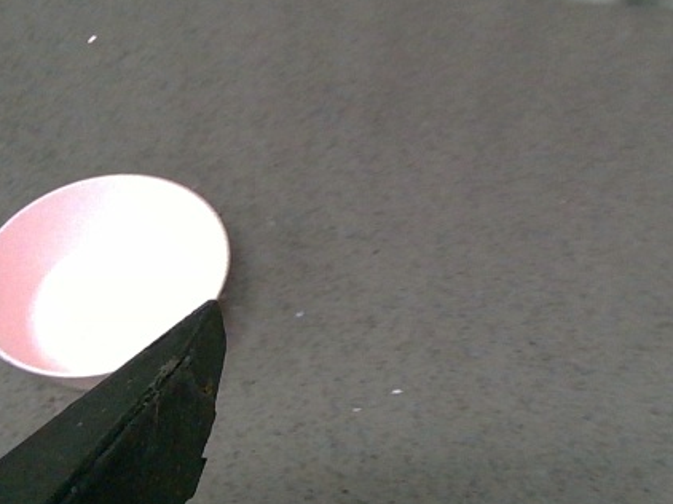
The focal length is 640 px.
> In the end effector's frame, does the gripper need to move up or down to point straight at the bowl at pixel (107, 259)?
down
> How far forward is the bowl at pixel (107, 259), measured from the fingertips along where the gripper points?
223 mm
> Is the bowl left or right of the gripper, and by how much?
195 mm left
